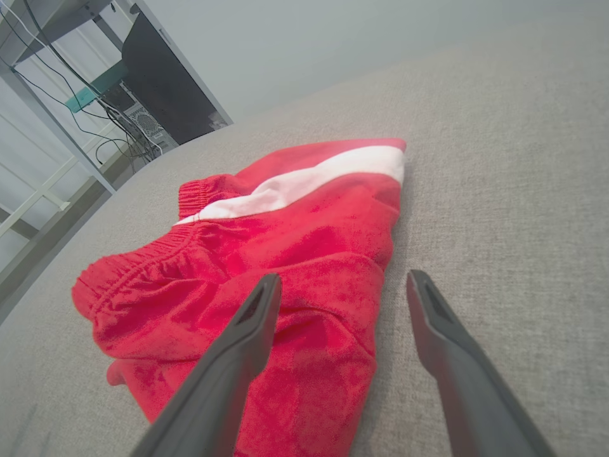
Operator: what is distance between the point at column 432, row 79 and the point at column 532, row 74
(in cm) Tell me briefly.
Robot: Roughly 8.0 centimetres in a straight line.
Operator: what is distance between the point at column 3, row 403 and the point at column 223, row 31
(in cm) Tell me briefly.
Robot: Roughly 67.2 centimetres in a straight line.
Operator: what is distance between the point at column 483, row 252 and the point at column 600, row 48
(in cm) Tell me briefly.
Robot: Roughly 16.9 centimetres in a straight line.
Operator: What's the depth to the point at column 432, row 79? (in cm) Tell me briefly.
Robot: Somewhere near 25.0 centimetres.
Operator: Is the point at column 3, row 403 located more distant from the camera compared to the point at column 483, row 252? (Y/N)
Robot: Y
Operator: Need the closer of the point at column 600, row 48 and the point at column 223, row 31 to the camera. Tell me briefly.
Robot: Should be the point at column 600, row 48.
